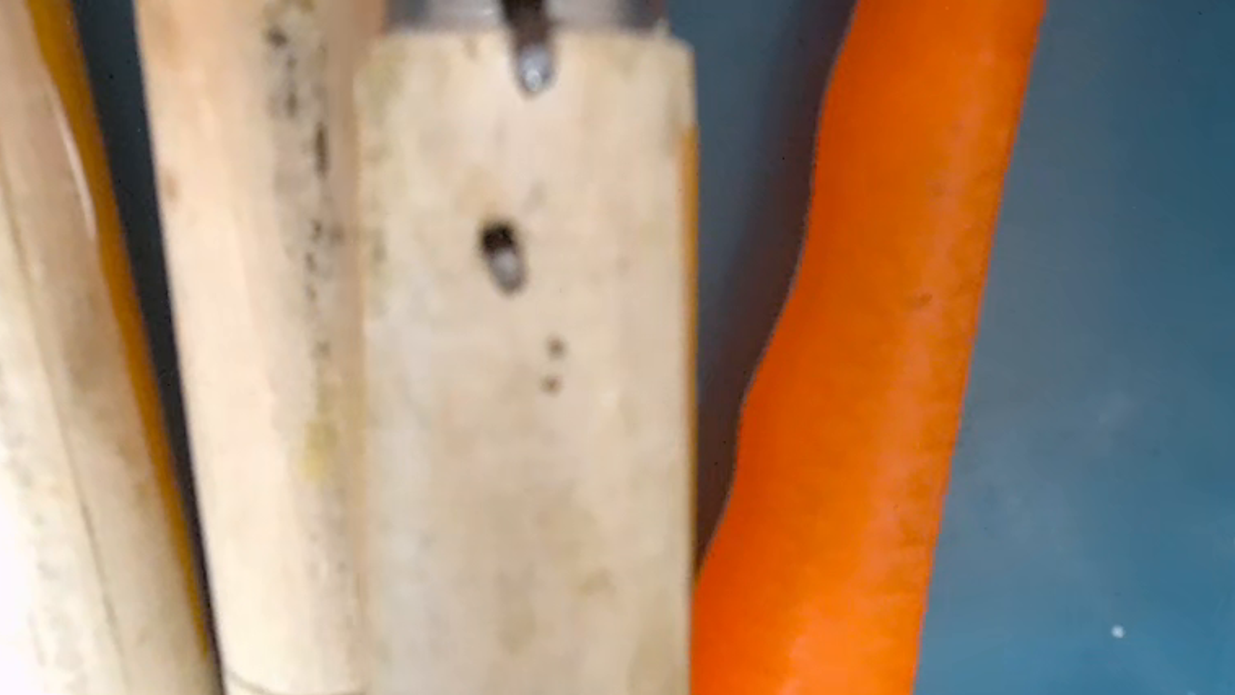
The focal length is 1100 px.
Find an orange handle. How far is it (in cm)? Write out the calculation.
Pixel: (822, 554)
Edge pixels: (762, 359), (963, 400)
Size in pixels = √((963 − 762)² + (400 − 359)²) = 205 px
Real size ≈ 2.0 cm
Distance = focal length × real size / size in pixels = 1100 × 2.0 / 205 = 10.7 cm
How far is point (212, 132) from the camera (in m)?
0.087
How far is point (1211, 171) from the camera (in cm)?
11.6
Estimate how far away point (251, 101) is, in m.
0.086
